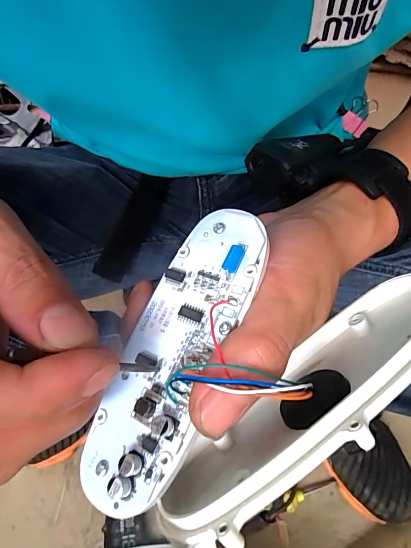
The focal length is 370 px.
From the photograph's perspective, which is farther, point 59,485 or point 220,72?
point 59,485

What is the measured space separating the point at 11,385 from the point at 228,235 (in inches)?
3.53

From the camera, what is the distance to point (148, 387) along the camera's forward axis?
0.435 feet

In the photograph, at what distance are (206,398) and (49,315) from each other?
54mm

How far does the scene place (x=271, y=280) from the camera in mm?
136

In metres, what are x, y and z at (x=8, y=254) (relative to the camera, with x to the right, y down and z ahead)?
(-0.063, -0.006, 0.119)

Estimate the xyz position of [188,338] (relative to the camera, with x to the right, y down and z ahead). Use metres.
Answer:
(-0.006, 0.023, 0.134)

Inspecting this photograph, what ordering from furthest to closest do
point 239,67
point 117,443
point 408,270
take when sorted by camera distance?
point 408,270 → point 239,67 → point 117,443

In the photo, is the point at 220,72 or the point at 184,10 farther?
the point at 220,72

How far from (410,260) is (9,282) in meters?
0.27

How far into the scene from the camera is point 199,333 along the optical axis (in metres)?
0.13

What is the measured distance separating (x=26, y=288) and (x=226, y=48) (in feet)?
0.56

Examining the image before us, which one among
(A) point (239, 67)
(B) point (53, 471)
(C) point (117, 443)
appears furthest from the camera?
(B) point (53, 471)

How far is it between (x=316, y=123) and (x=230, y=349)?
265 mm

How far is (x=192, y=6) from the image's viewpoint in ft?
0.63

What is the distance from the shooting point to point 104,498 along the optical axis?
121 millimetres

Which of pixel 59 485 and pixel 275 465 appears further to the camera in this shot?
pixel 59 485

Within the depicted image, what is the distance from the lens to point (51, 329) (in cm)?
11.2

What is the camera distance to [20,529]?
0.51 metres

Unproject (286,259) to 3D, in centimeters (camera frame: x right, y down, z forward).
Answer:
(3.1, -0.5, 14.4)

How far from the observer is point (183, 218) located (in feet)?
1.19

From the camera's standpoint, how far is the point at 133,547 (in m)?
0.48

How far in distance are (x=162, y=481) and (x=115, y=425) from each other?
26 millimetres
